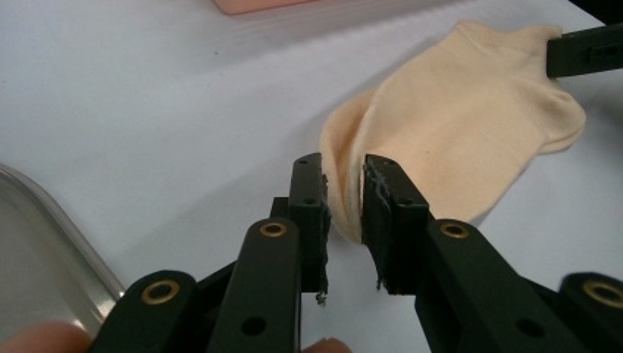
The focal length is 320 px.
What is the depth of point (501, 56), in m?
0.200
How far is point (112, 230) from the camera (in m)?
0.107
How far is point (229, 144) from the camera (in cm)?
13.6
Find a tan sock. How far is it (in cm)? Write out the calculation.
Position in the image: (467, 112)
Edge pixels: (404, 67), (497, 197)
Size in the image = sqrt((497 - 404)^2 + (197 - 67)^2) = 160 px
Physical size: about 8.4 cm
Depth = focal length * physical size / size in the image = 320 * 8.4 / 160 = 16.8 cm
